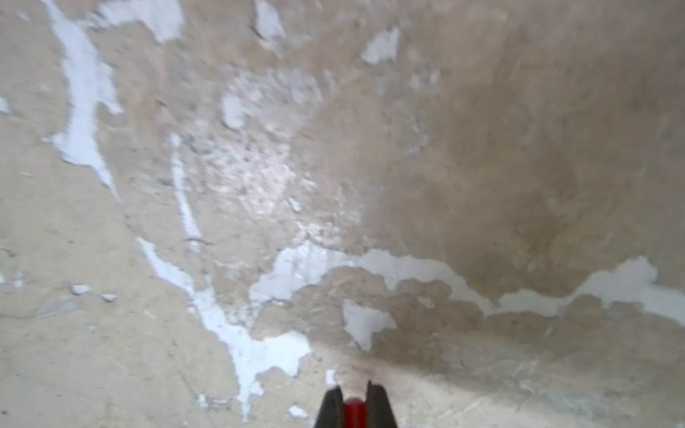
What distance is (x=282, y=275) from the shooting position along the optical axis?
10.6 cm

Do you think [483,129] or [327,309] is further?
[327,309]

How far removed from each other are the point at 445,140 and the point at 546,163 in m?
0.02

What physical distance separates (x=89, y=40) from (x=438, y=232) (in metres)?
0.10

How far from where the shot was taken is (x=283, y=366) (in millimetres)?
119

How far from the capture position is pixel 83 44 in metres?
0.09

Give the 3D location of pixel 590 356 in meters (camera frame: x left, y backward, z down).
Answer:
(-0.065, -0.093, 0.034)

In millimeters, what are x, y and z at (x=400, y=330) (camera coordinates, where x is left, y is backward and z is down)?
(-17, -103, 31)

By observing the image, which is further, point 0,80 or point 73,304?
point 73,304

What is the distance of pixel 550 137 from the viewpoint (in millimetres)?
76

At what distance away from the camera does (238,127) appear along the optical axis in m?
0.09

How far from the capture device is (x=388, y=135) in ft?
0.28

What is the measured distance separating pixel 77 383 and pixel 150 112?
0.12 m

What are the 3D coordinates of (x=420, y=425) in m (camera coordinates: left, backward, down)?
(-0.025, -0.115, 0.062)

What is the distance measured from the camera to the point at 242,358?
122 mm

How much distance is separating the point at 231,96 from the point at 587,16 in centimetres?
7.8

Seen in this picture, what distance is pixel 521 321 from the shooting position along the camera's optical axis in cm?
9.3

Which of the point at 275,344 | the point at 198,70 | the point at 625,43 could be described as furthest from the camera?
the point at 275,344

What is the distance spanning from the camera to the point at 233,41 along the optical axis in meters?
0.08

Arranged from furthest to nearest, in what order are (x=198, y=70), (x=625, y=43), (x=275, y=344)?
(x=275, y=344)
(x=198, y=70)
(x=625, y=43)

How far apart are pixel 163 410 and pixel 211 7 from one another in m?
0.14

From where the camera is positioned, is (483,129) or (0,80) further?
(0,80)

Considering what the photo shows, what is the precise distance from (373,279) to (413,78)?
0.05 metres
